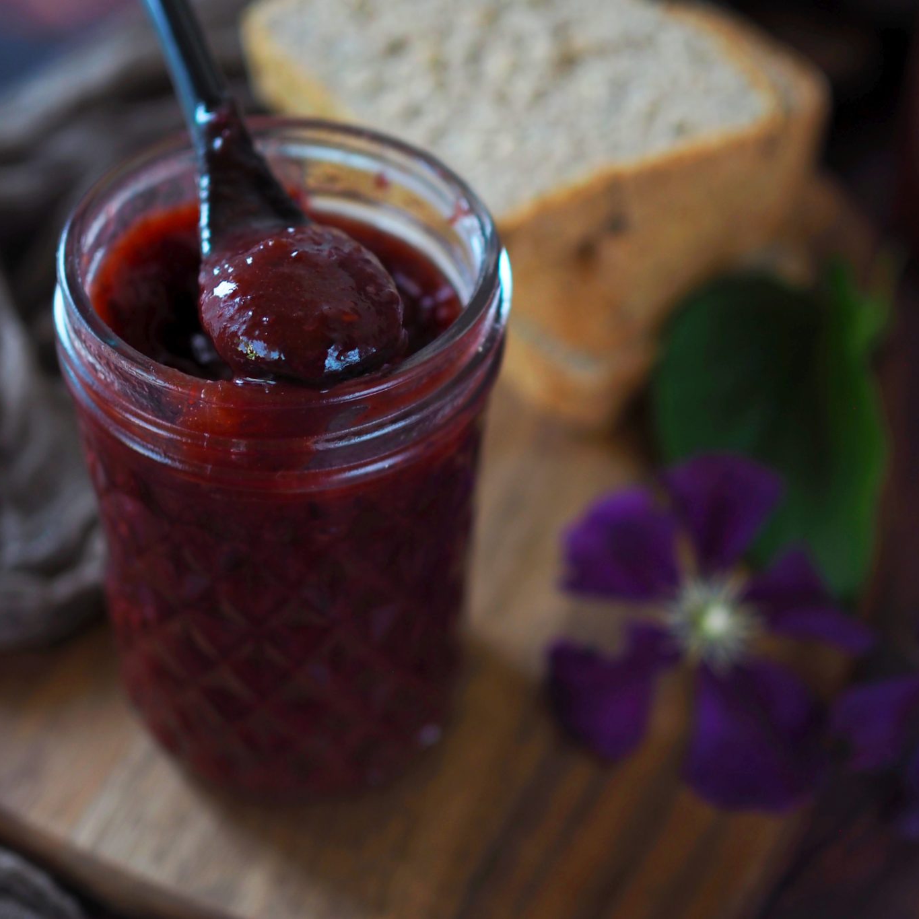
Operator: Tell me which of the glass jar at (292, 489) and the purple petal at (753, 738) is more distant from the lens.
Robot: the purple petal
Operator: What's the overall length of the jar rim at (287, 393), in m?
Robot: around 0.07 m
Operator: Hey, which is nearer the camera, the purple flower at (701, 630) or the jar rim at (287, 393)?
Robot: The jar rim is nearer.
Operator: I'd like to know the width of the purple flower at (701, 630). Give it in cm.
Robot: 7 cm or so.
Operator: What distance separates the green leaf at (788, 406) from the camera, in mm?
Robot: Around 422 mm.
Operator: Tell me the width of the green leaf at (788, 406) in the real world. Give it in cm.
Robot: 6 cm or so.
